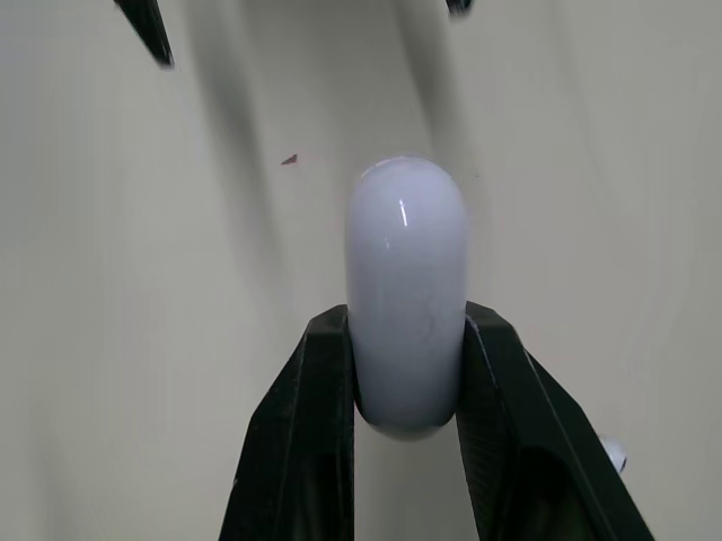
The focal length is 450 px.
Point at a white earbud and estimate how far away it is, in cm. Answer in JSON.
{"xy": [407, 216], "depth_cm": 7.1}
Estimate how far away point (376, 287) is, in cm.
7.3
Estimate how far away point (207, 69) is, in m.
0.166
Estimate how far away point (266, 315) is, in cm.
16.1
